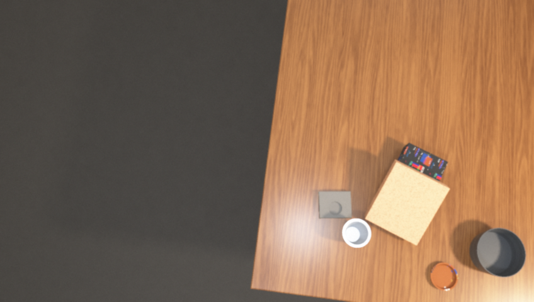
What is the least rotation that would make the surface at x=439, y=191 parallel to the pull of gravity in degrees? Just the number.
67

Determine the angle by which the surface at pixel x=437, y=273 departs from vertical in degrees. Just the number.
90

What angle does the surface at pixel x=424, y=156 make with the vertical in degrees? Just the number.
90

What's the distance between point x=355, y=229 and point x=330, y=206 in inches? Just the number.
2.9

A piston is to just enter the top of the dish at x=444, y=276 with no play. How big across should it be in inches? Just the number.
2.1

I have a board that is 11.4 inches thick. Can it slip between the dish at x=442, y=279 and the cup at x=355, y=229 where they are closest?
no

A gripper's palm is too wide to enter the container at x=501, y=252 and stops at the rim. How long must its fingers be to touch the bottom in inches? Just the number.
1.8

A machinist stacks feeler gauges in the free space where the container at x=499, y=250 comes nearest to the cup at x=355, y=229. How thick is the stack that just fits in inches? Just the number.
8.7

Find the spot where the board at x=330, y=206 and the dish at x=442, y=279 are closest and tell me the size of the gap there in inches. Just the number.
7.9

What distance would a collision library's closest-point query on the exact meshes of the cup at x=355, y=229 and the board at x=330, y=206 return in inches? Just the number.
0.5

